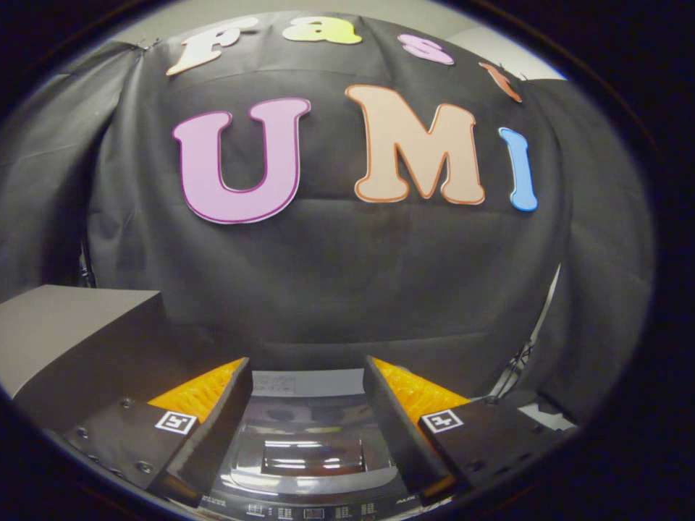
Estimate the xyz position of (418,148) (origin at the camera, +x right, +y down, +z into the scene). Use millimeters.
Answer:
(149, -253, 409)

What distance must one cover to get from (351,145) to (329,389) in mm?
497

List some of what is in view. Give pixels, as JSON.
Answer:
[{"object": "washing machine", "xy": [309, 449]}, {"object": "grey box-like block", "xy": [61, 340]}]

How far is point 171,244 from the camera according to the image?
42.7cm

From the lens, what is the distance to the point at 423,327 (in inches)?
21.76

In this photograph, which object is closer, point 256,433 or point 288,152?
point 256,433

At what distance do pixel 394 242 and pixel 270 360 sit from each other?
1.455 ft

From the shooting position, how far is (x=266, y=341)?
0.515m

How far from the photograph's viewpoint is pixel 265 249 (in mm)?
456

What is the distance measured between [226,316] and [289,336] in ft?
0.528

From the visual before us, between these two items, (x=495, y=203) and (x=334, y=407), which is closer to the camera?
(x=334, y=407)

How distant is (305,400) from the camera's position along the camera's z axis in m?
0.309

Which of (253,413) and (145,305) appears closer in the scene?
(145,305)

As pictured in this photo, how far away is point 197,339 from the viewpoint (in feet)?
1.627

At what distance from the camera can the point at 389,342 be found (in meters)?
0.552

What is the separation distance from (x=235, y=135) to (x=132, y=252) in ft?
1.307

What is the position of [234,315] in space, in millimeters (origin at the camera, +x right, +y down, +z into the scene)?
(-259, 145, 489)

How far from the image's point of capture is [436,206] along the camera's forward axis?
0.468 metres
